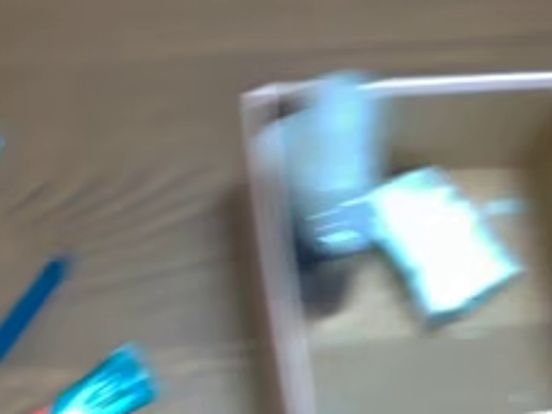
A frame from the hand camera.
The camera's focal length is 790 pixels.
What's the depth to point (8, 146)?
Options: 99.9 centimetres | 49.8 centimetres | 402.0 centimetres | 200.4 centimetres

49.8 centimetres

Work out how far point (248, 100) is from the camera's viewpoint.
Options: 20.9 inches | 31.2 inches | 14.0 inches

20.9 inches

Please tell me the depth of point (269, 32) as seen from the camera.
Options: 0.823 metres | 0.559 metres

0.559 metres

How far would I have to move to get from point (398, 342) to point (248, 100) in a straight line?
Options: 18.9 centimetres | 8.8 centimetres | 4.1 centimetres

18.9 centimetres

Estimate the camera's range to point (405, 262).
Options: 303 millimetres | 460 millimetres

460 millimetres

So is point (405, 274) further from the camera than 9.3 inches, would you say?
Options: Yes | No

Yes

